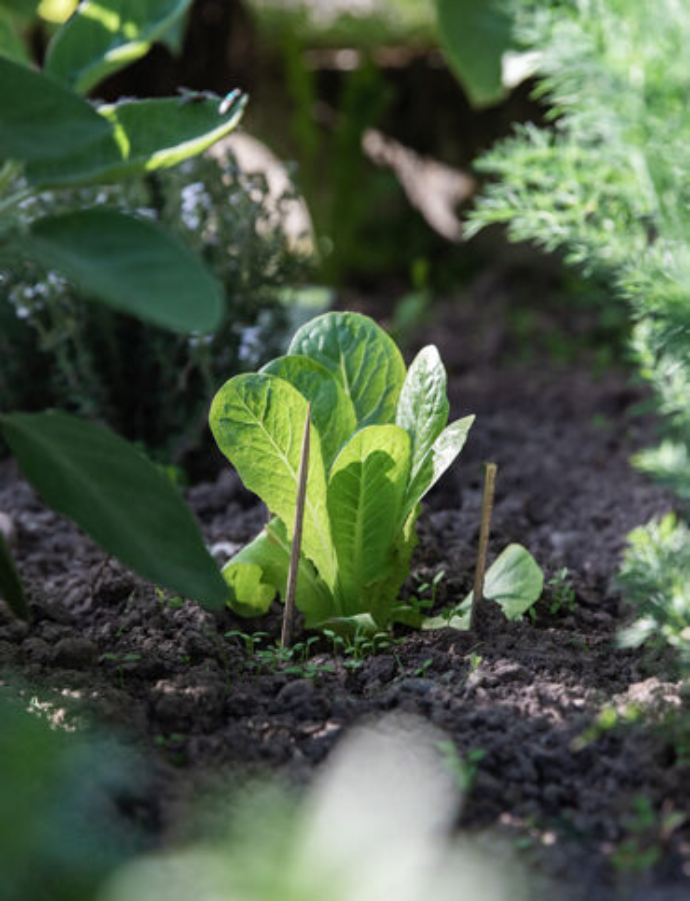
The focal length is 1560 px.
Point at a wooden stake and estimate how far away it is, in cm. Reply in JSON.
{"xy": [297, 536], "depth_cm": 64.2}
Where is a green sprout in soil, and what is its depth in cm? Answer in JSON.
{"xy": [345, 478], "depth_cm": 65.6}
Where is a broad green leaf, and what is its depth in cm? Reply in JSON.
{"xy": [140, 140], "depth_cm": 63.1}
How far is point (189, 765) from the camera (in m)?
0.580
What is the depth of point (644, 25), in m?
0.637
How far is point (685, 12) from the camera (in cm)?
63.4
